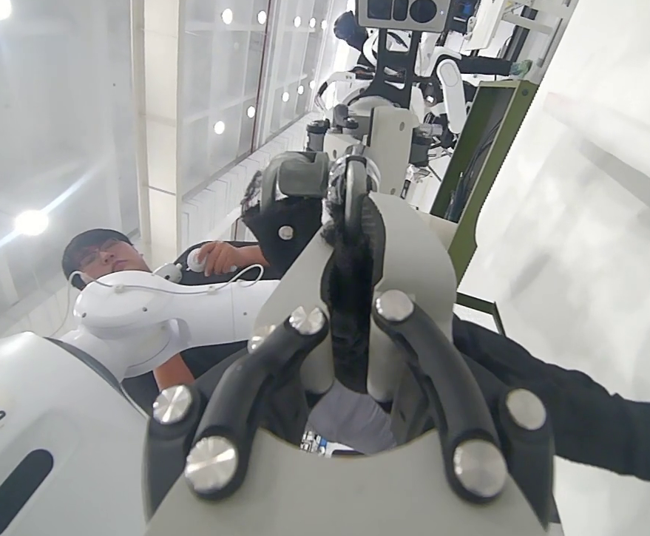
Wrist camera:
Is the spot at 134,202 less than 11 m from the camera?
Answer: Yes.
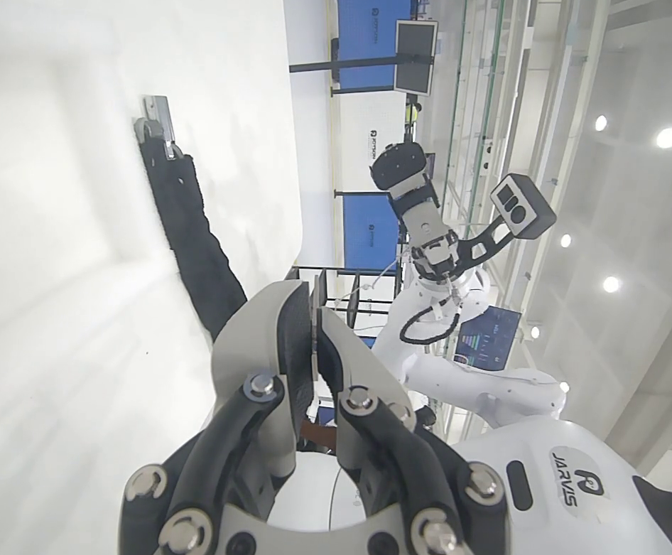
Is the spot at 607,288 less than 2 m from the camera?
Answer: No.
